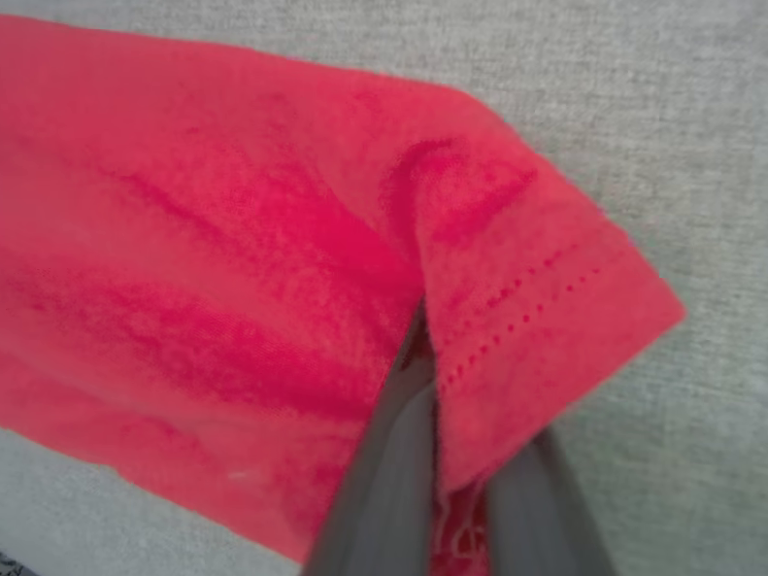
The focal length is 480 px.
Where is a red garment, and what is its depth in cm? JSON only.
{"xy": [158, 217], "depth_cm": 13.8}
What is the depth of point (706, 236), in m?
0.10
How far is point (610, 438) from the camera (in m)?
0.11
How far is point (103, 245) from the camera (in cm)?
14.6
